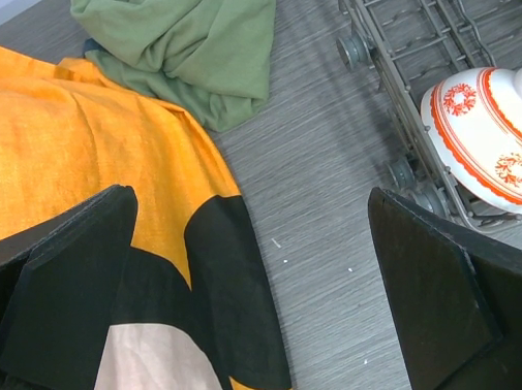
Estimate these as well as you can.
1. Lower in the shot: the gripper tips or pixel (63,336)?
Pixel (63,336).
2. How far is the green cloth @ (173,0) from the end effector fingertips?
Around 24.8 centimetres.
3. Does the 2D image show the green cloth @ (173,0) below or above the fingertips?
Above.
